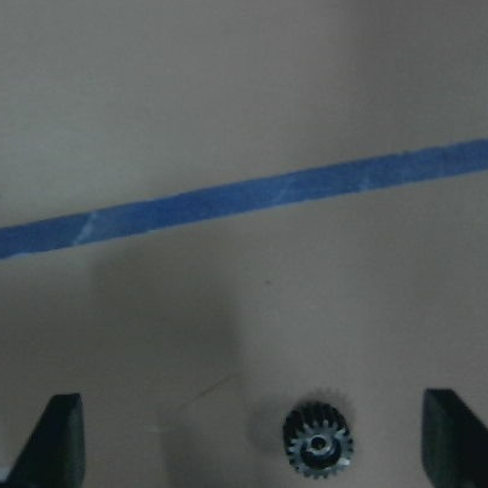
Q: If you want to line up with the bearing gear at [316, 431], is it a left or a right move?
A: right
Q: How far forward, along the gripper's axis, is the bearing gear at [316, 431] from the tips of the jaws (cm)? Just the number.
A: 2.1
